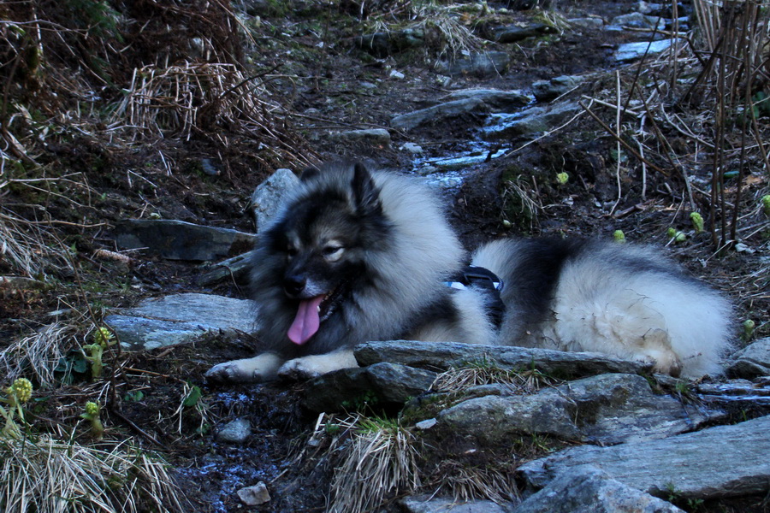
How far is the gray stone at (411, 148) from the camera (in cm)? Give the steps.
Opposite edges: (402, 145), (423, 152)
Actual size ≈ 29.7 cm
Size in pixels = sqrt((423 - 402)^2 + (152 - 145)^2) = 22 px
Focal length ≈ 640 px
Distance = focal length * actual size / size in pixels = 640 * 29.7 / 22 = 864.0 cm
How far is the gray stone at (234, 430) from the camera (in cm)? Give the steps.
Opposite edges: (218, 433), (251, 433)
Actual size ≈ 17.2 cm
Size in pixels = 251 - 218 = 33 px
Distance = focal length * actual size / size in pixels = 640 * 17.2 / 33 = 333.6 cm
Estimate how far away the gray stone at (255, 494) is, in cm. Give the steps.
Opposite edges: (240, 500), (267, 490)
Actual size ≈ 12.8 cm
Size in pixels = sqrt((267 - 240)^2 + (500 - 490)^2) = 29 px
Distance = focal length * actual size / size in pixels = 640 * 12.8 / 29 = 282.5 cm
